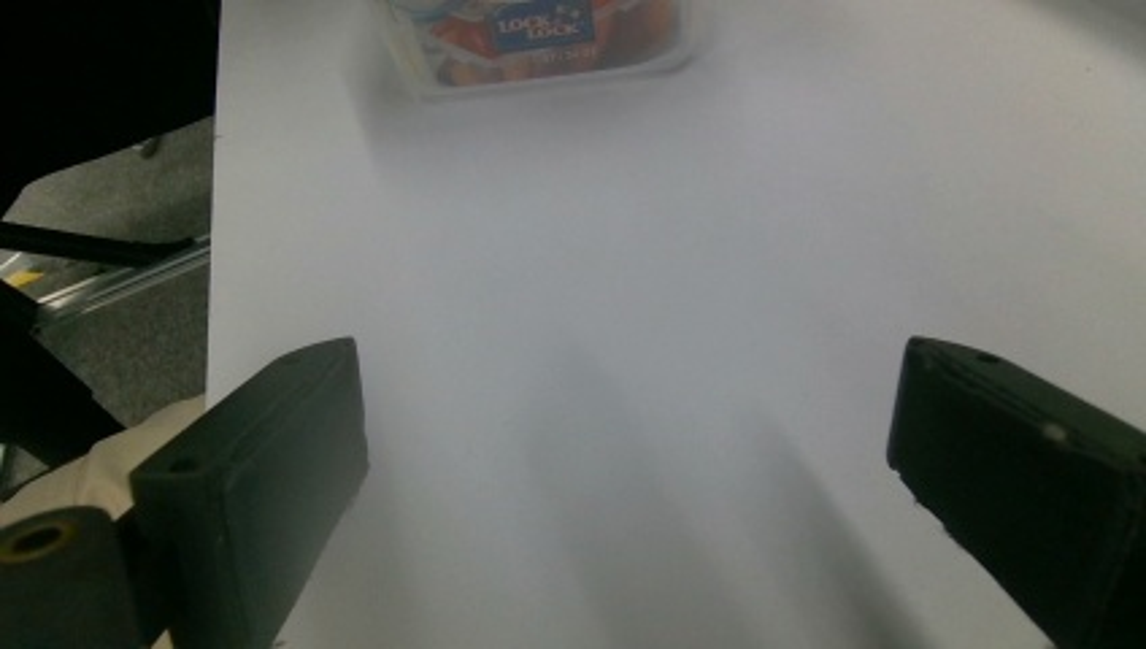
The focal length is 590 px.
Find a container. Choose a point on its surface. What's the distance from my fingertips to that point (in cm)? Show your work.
Where the fingertips would meet: at (618, 357), depth ≈ 11.2 cm
Container: at (471, 47), depth ≈ 21.4 cm
Forward = object depth - fingertip depth = 21.4 - 11.2 = 10.2 cm
Right of the fingertips ≈ -4.6 cm
Down from the fingertips ≈ -10.7 cm
Total distance = √(forward² + right² + down²) = √(10.2² + (-4.6)² + (-10.7)²) = 15.5 cm
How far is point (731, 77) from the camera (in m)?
0.210
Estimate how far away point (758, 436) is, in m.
0.137
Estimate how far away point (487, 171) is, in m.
0.205
